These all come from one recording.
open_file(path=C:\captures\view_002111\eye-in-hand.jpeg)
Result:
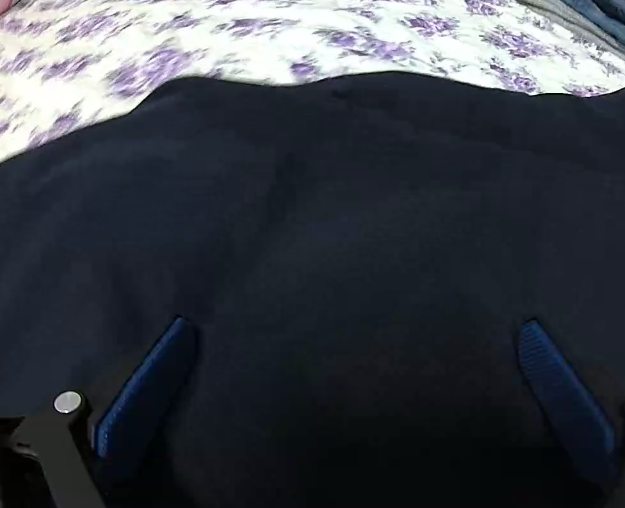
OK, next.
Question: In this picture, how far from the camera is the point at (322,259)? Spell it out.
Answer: Twelve centimetres

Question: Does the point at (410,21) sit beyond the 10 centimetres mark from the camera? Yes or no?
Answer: Yes

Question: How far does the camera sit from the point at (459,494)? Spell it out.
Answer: Eight centimetres

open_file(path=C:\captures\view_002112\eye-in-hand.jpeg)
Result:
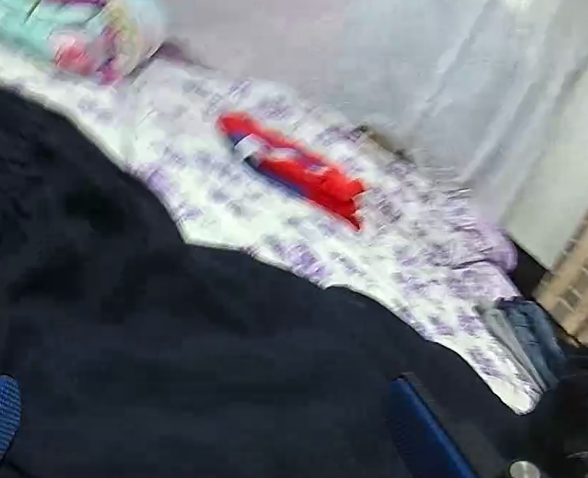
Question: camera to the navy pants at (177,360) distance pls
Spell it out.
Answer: Sixteen centimetres

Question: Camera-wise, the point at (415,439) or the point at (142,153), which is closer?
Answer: The point at (415,439)

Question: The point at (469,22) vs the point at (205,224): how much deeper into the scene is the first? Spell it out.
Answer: Fifty-nine centimetres

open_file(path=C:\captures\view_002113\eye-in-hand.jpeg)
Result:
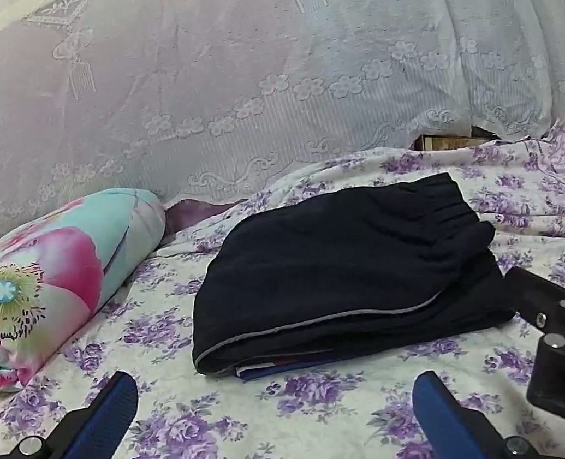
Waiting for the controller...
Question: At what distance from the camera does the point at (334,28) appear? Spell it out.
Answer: Fifty centimetres

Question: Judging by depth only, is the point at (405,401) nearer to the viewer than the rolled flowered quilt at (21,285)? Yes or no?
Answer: Yes

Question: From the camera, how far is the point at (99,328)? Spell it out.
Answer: Thirty-three centimetres

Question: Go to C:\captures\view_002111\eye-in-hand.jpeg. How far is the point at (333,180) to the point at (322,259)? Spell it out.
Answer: Three centimetres

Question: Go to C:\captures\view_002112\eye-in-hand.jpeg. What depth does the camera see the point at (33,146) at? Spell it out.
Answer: Fourteen centimetres

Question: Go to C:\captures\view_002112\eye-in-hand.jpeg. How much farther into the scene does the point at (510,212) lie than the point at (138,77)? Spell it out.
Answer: Fifty-nine centimetres

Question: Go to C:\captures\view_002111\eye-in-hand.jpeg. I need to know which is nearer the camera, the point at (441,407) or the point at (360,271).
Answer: The point at (441,407)

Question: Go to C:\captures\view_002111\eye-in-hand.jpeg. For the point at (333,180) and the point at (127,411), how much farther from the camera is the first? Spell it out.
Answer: Seven centimetres

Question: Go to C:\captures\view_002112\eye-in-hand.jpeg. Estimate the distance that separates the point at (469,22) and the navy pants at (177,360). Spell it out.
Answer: One hundred seven centimetres

